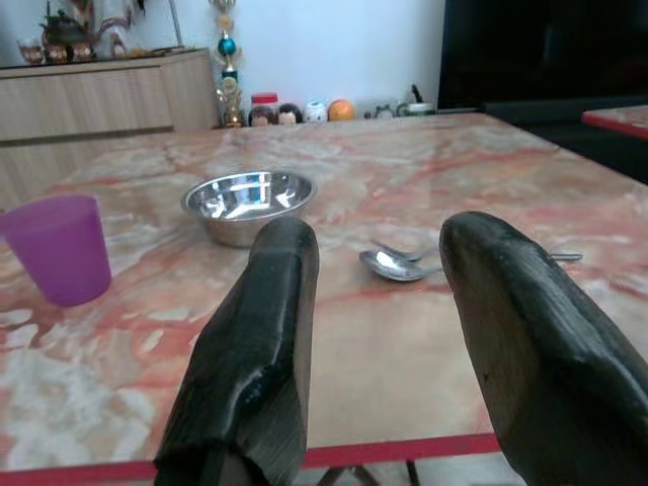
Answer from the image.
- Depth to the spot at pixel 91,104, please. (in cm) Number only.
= 105.2
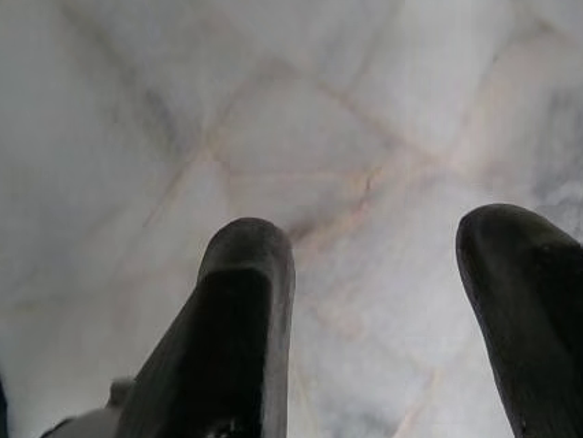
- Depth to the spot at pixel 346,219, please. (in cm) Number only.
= 67.5
